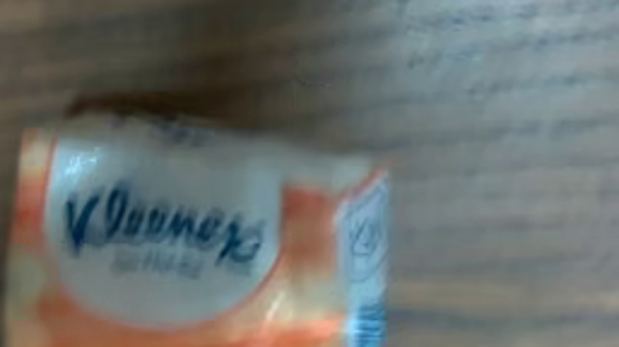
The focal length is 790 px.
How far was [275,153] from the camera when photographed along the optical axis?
12.0 cm

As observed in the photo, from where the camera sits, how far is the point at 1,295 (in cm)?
14.7

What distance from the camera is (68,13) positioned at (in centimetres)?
13.9

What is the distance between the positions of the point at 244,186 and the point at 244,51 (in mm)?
33

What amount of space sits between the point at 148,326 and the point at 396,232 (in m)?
0.051

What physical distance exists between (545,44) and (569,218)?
0.103 feet

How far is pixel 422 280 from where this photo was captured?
146mm

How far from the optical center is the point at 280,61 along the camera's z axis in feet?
0.459

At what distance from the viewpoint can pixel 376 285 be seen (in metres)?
0.125

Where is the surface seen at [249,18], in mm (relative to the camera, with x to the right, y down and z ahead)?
(-11, -28, 139)

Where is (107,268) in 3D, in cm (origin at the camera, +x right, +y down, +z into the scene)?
(-3.0, 1.4, 11.6)

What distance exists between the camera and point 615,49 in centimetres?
13.9

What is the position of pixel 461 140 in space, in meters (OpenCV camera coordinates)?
(0.027, -0.006, 0.142)

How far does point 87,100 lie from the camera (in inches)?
5.56

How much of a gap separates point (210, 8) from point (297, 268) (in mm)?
51

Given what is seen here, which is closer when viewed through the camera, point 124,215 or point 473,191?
point 124,215

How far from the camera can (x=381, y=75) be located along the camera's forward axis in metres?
0.140

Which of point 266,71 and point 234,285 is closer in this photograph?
point 234,285

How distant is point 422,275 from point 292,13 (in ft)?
0.175

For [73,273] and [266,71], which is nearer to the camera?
[73,273]

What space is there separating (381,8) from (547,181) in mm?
43
